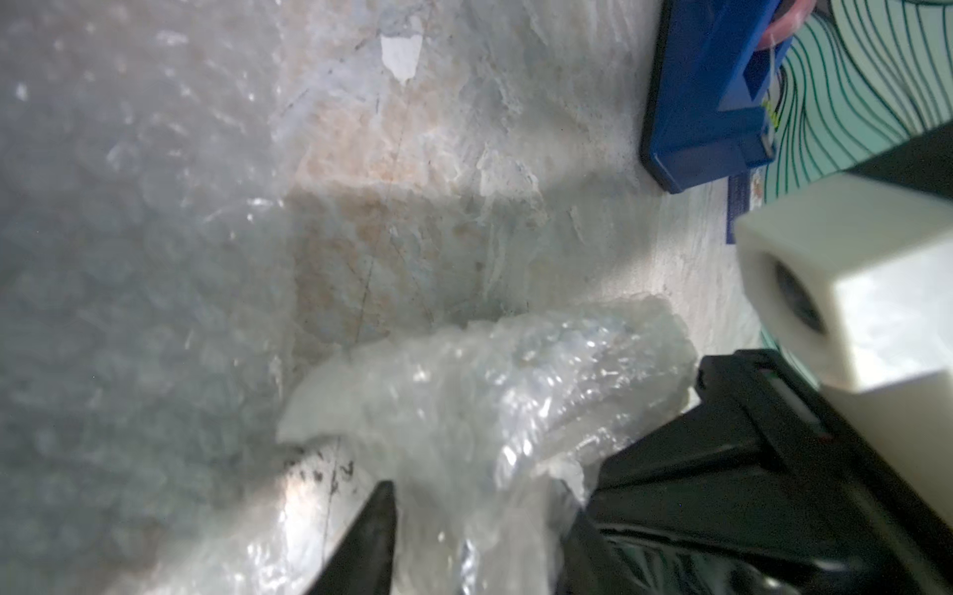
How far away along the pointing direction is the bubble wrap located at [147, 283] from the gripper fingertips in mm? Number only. 15
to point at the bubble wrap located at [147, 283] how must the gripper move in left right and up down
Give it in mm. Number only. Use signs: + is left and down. 82, -54
